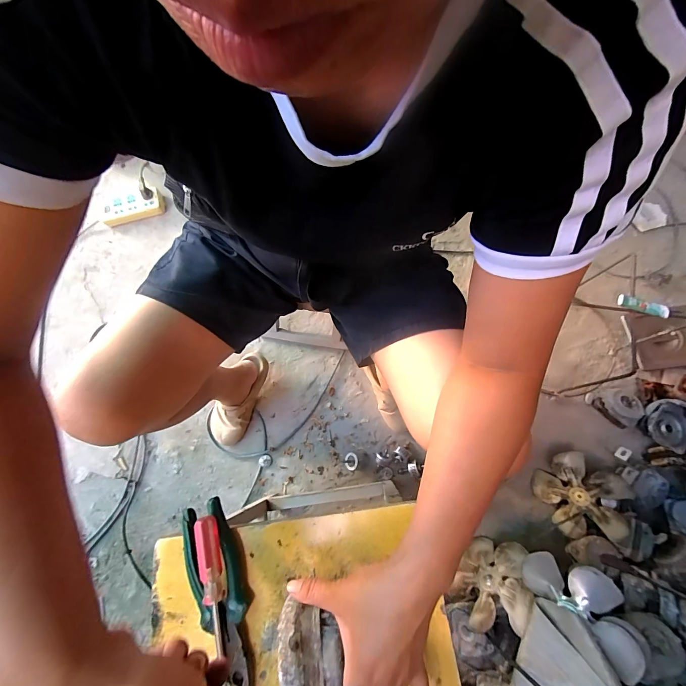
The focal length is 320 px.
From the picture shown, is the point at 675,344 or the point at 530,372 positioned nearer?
the point at 530,372

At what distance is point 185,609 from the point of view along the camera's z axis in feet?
1.214

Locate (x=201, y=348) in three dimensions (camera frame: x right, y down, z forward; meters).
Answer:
(-0.187, 0.008, 0.423)

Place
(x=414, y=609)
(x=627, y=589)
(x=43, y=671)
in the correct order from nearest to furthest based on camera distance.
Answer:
(x=43, y=671) → (x=414, y=609) → (x=627, y=589)

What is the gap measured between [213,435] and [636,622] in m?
0.917

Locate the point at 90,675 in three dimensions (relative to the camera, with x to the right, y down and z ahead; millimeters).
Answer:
(-129, 170, 163)

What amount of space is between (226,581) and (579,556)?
73.6 cm

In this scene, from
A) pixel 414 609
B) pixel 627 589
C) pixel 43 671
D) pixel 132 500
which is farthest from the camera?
pixel 132 500

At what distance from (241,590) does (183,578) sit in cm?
7.7

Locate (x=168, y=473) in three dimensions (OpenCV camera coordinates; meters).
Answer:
(-0.448, 0.335, 0.823)

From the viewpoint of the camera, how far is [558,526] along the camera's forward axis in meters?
0.726

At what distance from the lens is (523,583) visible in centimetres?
60.7

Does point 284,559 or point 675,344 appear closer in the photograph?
point 284,559

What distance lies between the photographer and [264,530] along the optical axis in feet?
1.276

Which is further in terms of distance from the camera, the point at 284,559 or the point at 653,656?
the point at 653,656

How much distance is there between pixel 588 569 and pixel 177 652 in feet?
2.189

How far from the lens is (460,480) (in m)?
0.282

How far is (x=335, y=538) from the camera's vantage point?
0.379 metres

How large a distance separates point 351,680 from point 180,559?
241 millimetres

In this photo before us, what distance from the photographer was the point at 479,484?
0.912 ft

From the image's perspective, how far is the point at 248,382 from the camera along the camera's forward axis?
0.765 m

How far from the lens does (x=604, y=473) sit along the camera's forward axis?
27.05 inches

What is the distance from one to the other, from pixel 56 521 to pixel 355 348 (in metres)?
0.381
